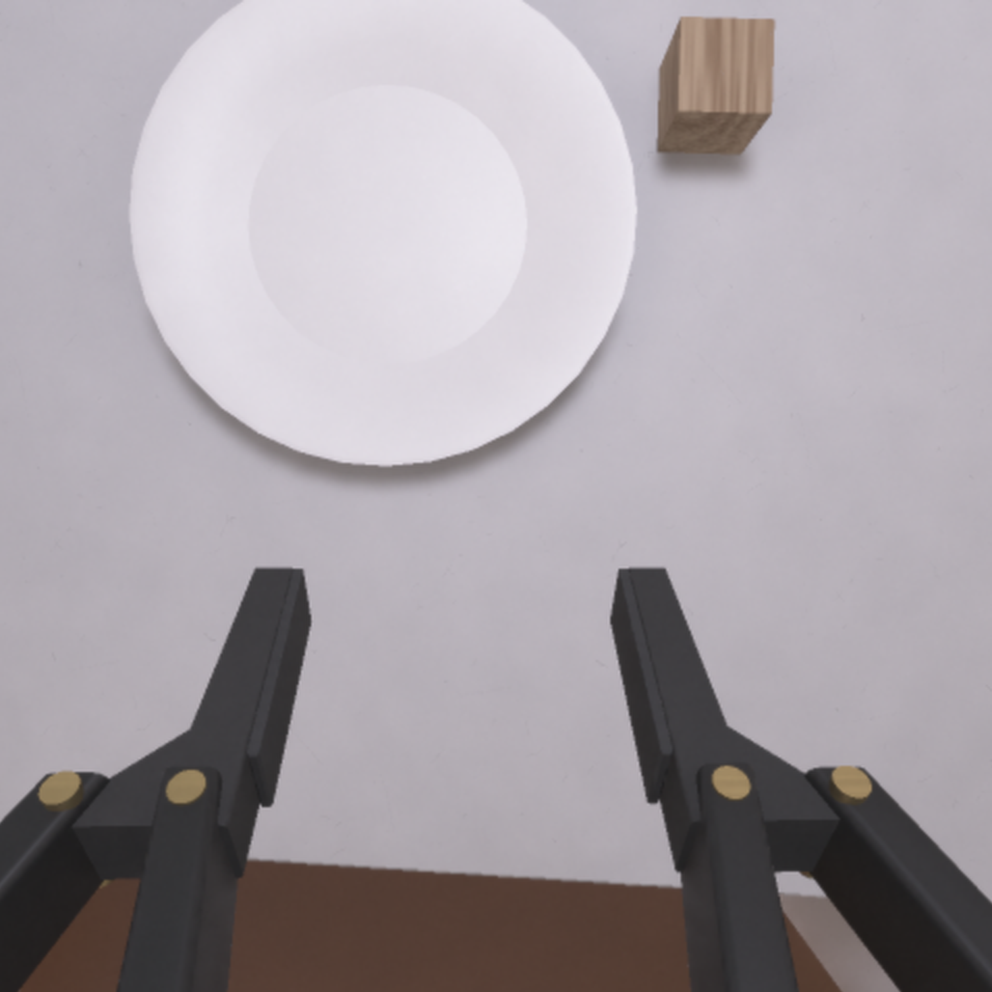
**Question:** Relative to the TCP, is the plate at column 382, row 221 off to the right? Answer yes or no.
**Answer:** No.

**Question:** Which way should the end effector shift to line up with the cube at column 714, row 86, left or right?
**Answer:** right

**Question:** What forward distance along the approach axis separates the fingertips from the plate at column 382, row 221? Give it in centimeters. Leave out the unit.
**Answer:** 29.4

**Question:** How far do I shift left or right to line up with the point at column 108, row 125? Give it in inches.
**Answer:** 6.9 left

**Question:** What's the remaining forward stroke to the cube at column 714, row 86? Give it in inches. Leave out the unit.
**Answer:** 11.4

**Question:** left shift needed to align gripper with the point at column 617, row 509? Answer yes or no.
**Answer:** No.

